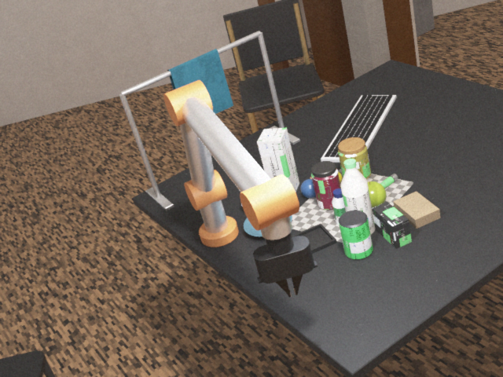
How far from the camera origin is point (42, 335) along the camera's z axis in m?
3.285

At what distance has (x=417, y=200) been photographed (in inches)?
76.17

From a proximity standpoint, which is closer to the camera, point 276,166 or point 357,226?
point 357,226

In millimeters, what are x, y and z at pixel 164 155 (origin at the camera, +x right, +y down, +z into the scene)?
(-554, -213, 4535)

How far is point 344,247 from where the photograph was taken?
1.833m

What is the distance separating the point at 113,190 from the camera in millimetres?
4298

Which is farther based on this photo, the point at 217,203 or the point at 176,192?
the point at 176,192

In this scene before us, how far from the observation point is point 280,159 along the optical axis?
2085mm

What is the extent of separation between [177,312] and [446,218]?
5.368 feet

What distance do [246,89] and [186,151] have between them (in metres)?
2.174

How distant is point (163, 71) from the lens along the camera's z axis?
5.490 meters

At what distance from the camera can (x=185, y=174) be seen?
7.938ft

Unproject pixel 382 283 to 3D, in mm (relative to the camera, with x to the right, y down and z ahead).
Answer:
(319, 231, 1736)

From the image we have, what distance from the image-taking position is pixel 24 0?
5.123m

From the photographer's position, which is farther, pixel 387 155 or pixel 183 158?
pixel 183 158

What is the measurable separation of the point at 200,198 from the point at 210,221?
95 millimetres

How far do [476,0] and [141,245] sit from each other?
10.933 feet

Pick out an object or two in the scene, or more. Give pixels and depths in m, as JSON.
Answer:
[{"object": "box", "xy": [391, 225], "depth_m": 1.798}, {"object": "keyboard", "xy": [361, 122], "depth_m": 2.404}]
